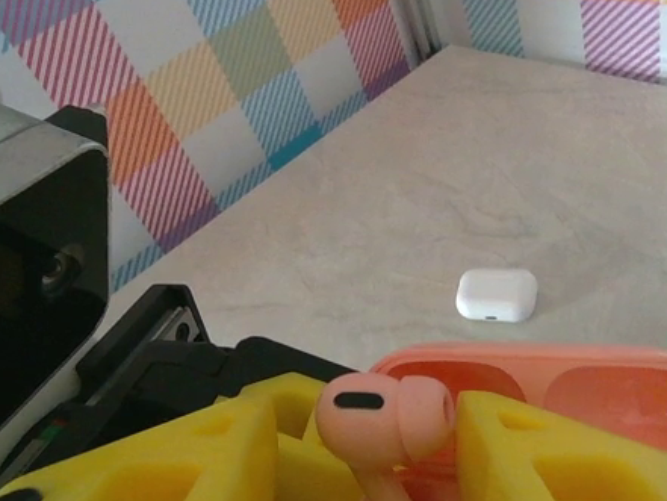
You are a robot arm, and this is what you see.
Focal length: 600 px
- Camera-wise, the closed white case located at 498,294 or the open reddish-orange charging case located at 608,398, which is closer?
- The open reddish-orange charging case is closer to the camera.
- Is the closed white case located at 498,294 small enough across to fit a 2 cm opening?
- no
- What's the real length of the closed white case located at 498,294, longest dimension? Use centimeters.
- Around 5.9 cm long.
